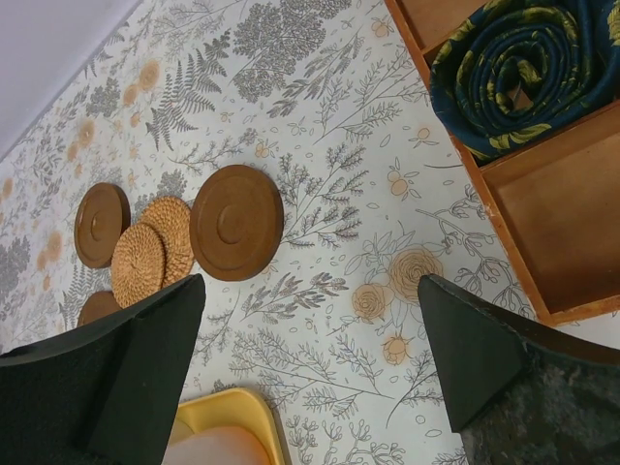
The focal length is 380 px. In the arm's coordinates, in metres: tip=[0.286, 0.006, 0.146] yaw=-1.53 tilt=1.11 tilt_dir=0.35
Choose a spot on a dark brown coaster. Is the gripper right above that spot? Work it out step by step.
Dark brown coaster: at (102, 304)
Spot straight below the gripper: (419, 287)
Gap right in the picture: about -0.378 m
Gap up in the picture: about -0.017 m
Picture right, in the arm's axes = (cos(yaw), sin(yaw)) = (cos(-1.53), sin(-1.53)) = (0.041, -0.999)
Picture up, in the arm's axes = (-sin(yaw), cos(yaw)) = (0.999, 0.041)
Move = gap right * picture right + gap up * picture up = -0.378 * (0.041, -0.999) + (-0.017) * (0.999, 0.041) = (-0.032, 0.377) m
Goal = tip + move = (0.286, 0.006) + (-0.032, 0.377) = (0.254, 0.383) m
Length of the move = sqrt((-0.032)^2 + 0.377^2) = 0.378 m
Lined up (within 0.02 m)? 0.378 >= 0.02, so no
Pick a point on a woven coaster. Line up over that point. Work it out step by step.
Woven coaster: at (167, 213)
Spot straight below the gripper: (419, 287)
Gap right in the picture: about -0.269 m
Gap up in the picture: about 0.082 m
Picture right, in the arm's axes = (cos(yaw), sin(yaw)) = (cos(-1.53), sin(-1.53)) = (0.041, -0.999)
Picture up, in the arm's axes = (-sin(yaw), cos(yaw)) = (0.999, 0.041)
Move = gap right * picture right + gap up * picture up = -0.269 * (0.041, -0.999) + 0.082 * (0.999, 0.041) = (0.071, 0.272) m
Goal = tip + move = (0.286, 0.006) + (0.071, 0.272) = (0.357, 0.278) m
Length of the move = sqrt(0.071^2 + 0.272^2) = 0.281 m
Lined up already (within 0.02 m)? 0.281 >= 0.02, so no
